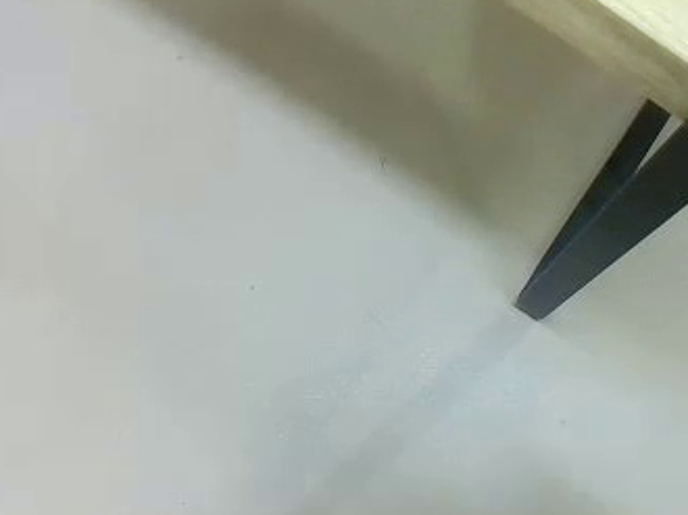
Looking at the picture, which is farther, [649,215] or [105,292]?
[105,292]

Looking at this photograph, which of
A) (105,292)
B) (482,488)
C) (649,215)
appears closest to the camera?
(649,215)

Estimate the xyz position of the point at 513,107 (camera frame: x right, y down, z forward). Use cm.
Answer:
(6.1, -5.6, 26.7)

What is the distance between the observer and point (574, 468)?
0.235m

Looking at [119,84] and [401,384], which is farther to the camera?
[119,84]

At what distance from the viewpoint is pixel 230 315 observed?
25.2cm

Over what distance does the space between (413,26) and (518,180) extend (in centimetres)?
7.3

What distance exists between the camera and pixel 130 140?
0.270 m

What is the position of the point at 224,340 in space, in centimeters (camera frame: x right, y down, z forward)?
(-4.1, 2.8, 25.0)

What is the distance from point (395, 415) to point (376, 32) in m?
0.142

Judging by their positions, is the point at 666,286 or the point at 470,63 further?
the point at 470,63

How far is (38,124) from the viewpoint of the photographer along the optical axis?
274mm

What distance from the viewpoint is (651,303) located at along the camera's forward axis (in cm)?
24.7

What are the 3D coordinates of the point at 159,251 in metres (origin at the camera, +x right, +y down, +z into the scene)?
(-0.065, -0.003, 0.259)

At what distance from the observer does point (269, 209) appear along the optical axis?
0.261 meters

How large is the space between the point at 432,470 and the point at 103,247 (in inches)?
5.46

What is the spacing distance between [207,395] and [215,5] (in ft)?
0.489

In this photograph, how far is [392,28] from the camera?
27.7cm

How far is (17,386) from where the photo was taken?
9.81 inches

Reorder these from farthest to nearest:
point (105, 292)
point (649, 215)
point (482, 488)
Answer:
point (105, 292) > point (482, 488) > point (649, 215)

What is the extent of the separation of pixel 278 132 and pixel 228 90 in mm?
26

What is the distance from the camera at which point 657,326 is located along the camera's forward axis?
24.5cm

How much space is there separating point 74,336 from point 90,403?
0.024m
